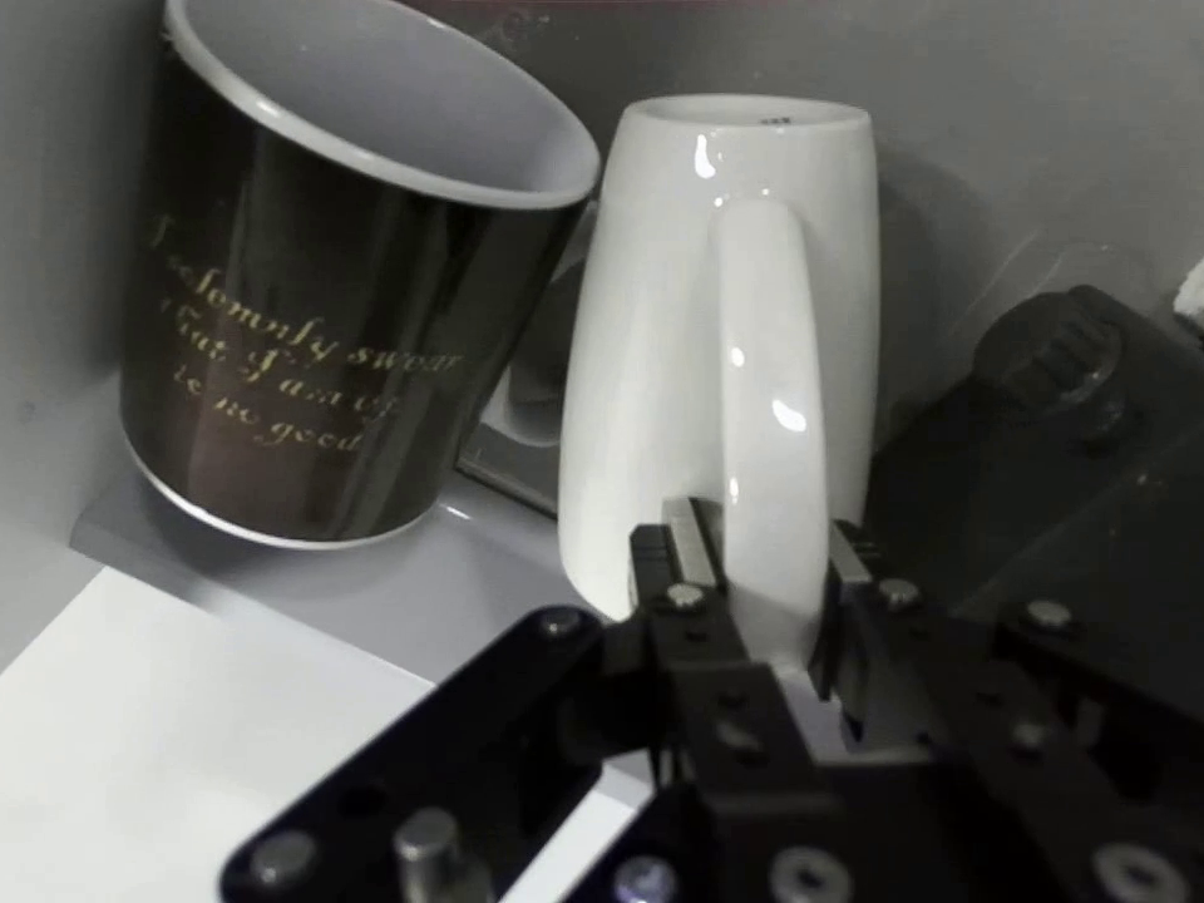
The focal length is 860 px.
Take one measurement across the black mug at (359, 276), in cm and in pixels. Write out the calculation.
Physical size ≈ 7.9 cm
Endpoints: (137, 245), (535, 301)
Apparent size = sqrt((535 - 137)^2 + (301 - 245)^2) = 402 px
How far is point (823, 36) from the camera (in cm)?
19.2
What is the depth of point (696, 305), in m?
0.159
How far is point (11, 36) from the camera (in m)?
0.131
